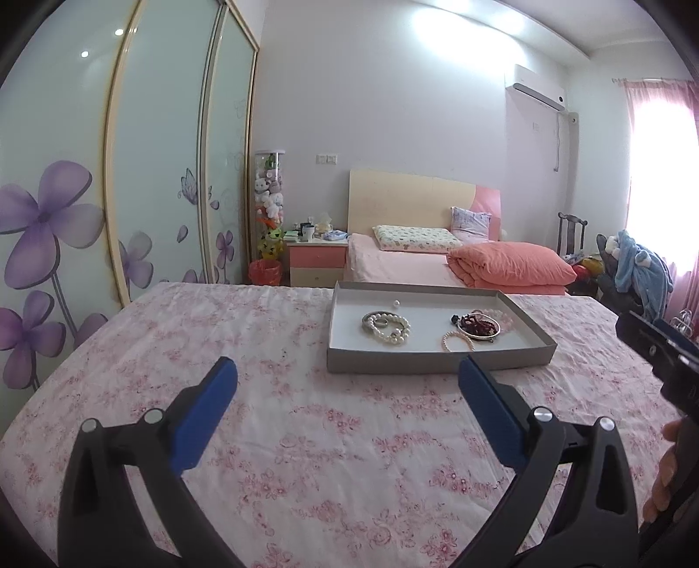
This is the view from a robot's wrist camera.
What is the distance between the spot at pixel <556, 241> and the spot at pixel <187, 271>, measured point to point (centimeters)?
About 363.0 centimeters

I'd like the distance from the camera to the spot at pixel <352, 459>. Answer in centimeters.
About 19.5 centimeters

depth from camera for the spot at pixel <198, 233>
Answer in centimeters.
About 138.1 centimeters

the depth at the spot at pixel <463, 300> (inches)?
About 19.1 inches

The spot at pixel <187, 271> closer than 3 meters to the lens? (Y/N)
Y

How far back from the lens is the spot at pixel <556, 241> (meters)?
About 2.498 meters

